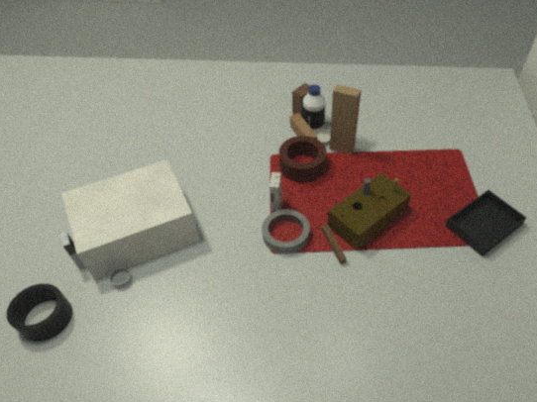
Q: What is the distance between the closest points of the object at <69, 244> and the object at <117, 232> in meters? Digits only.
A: 0.010
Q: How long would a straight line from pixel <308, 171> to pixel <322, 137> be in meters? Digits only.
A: 0.169
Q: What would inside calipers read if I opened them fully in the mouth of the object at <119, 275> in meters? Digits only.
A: 0.037
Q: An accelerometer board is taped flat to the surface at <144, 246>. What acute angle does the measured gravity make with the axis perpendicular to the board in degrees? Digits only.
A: 90
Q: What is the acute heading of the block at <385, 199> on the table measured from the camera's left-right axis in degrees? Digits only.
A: 39
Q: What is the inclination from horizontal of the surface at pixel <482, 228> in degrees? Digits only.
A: 0
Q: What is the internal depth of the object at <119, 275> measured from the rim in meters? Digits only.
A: 0.012
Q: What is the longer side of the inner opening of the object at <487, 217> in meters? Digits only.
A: 0.133
